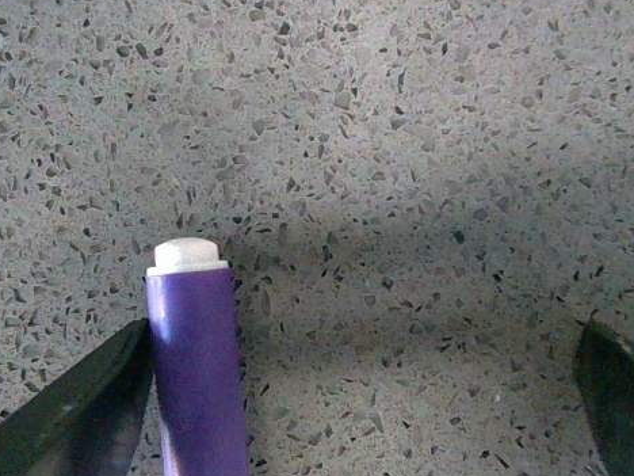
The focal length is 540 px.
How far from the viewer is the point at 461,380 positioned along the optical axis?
10.3 cm

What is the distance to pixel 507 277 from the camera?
0.339ft

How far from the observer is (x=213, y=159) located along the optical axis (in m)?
0.106

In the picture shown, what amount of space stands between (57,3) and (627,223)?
0.122 meters

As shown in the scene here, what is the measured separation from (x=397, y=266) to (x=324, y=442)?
0.036 meters

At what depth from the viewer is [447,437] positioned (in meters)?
0.102

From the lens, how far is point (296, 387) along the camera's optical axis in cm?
10.4

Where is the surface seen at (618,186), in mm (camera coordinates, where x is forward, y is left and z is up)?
(103, -58, 10)

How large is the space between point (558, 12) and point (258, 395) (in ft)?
0.311

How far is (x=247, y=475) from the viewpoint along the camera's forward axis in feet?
0.320

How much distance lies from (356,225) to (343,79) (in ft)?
0.095

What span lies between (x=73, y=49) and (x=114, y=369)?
0.219 ft

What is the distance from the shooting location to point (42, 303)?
0.349 feet

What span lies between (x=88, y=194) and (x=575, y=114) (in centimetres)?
9.7

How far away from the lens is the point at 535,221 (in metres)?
0.104

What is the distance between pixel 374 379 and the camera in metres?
0.104

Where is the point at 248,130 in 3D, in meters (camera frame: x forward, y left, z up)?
(0.106, 0.014, 0.021)

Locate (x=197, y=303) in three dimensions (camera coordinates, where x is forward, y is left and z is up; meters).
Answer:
(0.093, 0.021, -0.011)
